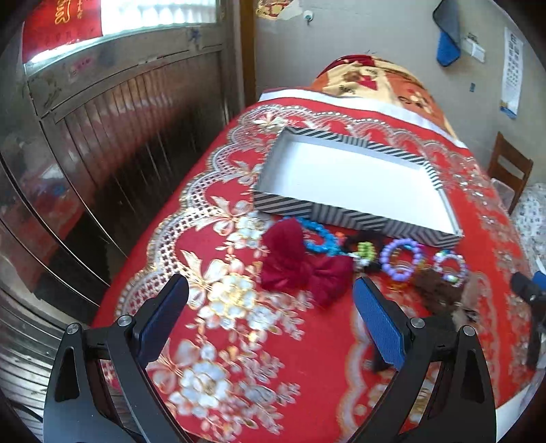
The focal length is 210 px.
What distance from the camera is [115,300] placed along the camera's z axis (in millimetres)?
200

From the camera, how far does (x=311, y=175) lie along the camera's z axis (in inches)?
13.93

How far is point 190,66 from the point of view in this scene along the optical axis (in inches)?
16.48

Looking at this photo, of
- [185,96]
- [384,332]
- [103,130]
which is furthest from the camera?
[185,96]

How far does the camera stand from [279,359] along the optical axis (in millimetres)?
173

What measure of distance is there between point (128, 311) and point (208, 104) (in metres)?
0.62

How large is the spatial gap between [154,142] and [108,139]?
0.14m

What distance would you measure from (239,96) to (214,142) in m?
0.47

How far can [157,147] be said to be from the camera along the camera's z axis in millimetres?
411

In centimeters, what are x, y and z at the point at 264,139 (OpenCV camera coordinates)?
(-1.9, -18.3, 44.5)

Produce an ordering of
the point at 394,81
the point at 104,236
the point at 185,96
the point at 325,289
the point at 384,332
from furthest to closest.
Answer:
the point at 394,81
the point at 185,96
the point at 104,236
the point at 325,289
the point at 384,332

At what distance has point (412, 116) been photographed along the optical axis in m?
0.47

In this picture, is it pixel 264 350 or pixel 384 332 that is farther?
pixel 264 350

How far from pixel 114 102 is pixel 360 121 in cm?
55.9

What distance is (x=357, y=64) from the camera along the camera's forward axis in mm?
599

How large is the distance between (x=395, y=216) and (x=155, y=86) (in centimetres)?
53.1

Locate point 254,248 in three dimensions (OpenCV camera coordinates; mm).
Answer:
(-23, 33, 259)

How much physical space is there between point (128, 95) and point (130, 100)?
1.2cm

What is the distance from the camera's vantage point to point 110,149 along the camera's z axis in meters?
0.28

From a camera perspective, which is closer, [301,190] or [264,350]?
[264,350]

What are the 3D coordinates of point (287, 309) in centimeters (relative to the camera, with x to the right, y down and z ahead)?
(1.5, 9.3, 20.8)

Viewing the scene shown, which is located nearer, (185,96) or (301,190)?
(301,190)

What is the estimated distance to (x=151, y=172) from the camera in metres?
0.41
